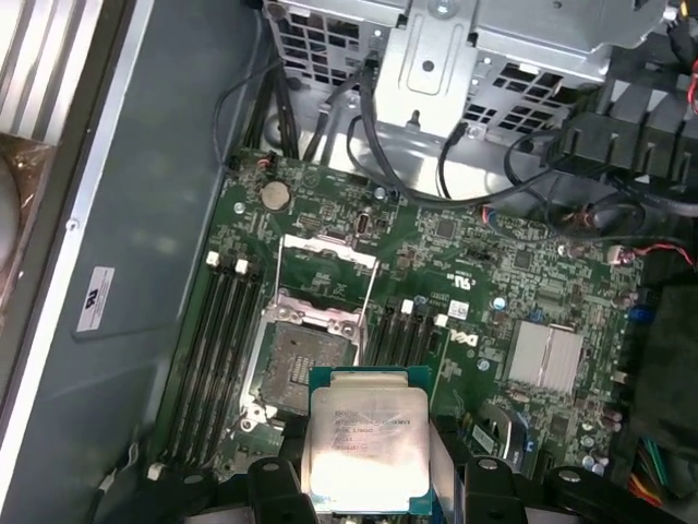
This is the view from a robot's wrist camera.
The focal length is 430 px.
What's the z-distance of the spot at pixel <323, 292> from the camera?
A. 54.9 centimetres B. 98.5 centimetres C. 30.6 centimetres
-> C
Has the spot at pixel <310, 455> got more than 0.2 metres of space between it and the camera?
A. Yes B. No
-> B
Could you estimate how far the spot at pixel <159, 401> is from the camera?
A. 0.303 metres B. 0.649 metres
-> A
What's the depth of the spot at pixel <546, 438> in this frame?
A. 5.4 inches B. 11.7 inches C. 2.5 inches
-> B
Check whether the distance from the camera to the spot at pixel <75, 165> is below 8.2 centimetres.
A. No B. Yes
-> A
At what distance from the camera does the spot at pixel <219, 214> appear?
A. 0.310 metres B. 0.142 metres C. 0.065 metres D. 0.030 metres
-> A
